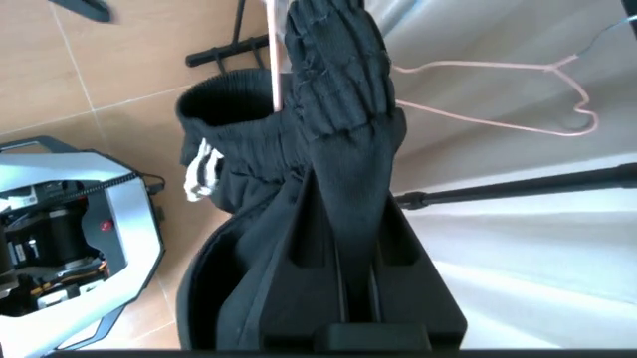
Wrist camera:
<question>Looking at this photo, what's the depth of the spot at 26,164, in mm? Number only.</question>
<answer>873</answer>
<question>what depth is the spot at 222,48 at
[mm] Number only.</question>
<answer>1325</answer>
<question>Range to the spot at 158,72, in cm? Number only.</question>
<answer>125.6</answer>
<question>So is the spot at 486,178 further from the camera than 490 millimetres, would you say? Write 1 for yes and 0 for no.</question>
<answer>1</answer>
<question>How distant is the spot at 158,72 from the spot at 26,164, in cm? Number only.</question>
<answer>57.5</answer>
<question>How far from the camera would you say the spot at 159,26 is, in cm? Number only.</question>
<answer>127.7</answer>
